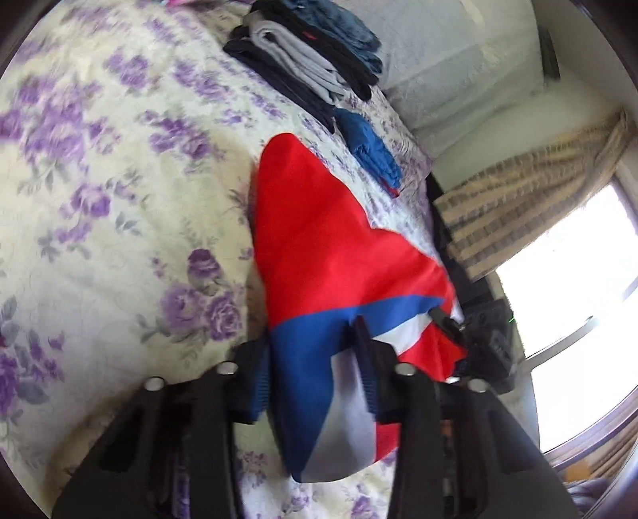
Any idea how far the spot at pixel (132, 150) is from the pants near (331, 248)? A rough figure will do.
5 in.
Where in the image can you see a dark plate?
Dark plate not found.
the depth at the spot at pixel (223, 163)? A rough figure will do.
6 in.
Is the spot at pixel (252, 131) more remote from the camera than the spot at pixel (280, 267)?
Yep.
